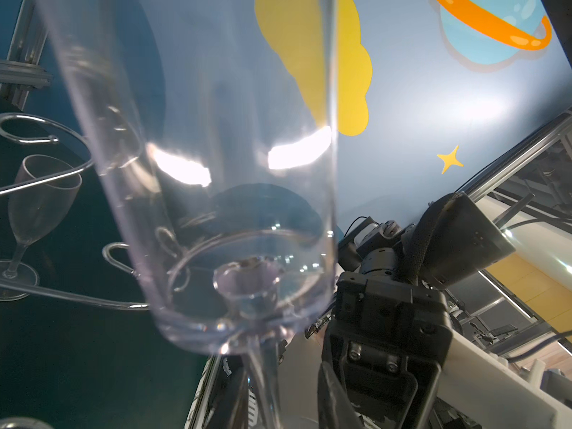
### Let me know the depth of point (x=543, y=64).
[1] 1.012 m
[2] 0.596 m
2

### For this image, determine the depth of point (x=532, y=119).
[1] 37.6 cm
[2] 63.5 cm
2

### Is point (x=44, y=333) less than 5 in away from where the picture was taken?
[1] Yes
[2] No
2

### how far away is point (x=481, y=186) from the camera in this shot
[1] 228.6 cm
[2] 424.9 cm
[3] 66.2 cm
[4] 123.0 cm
3

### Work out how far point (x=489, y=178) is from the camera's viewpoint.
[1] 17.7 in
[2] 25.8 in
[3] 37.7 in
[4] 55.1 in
2

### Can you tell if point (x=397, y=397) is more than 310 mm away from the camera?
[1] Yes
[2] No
2

